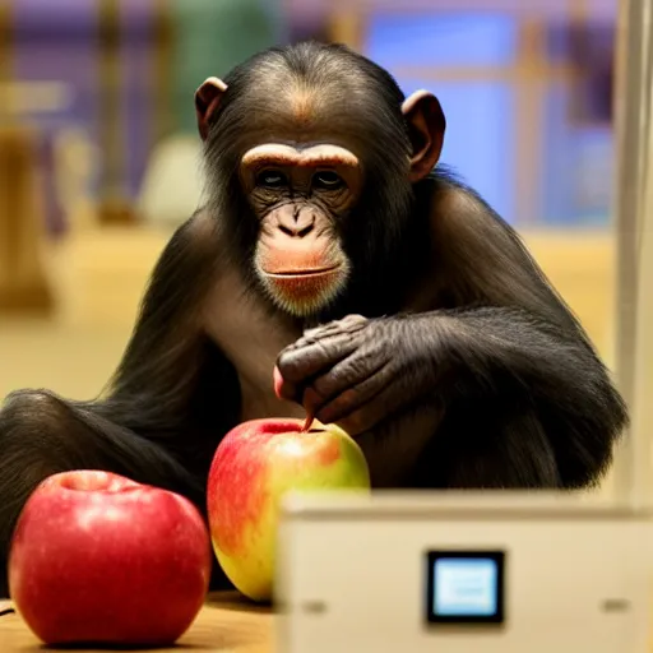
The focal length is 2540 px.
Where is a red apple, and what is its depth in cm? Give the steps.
Position in the image: (109, 561)
Opposite edges: (12, 551), (208, 572)
Apparent span = sqrt((208 - 12)^2 + (572 - 551)^2) = 197 px
Actual span: about 8.4 cm
Distance from the camera = focal length * actual span / apparent span = 2540 * 8.4 / 197 = 108.3 cm
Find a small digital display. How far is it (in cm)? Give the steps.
Position in the image: (464, 587)
Opposite edges: (427, 589), (503, 584)
Apparent span = sqrt((503 - 427)^2 + (589 - 584)^2) = 76 px
Actual span: about 2.9 cm
Distance from the camera = focal length * actual span / apparent span = 2540 * 2.9 / 76 = 96.9 cm
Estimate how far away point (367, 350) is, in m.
1.133
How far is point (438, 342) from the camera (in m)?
1.148
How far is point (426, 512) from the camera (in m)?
0.949
